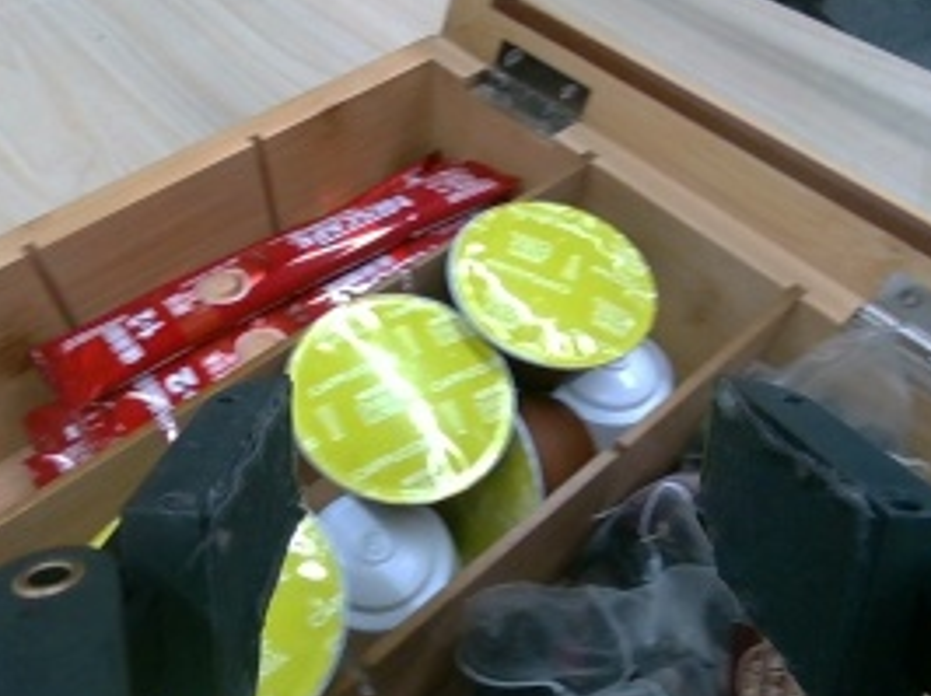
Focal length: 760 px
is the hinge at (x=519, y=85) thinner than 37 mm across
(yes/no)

yes

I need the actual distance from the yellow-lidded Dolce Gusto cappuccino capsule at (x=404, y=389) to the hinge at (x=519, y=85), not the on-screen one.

It comes to 0.123 m.

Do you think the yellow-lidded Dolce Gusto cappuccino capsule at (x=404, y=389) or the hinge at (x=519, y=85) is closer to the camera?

It's the yellow-lidded Dolce Gusto cappuccino capsule.

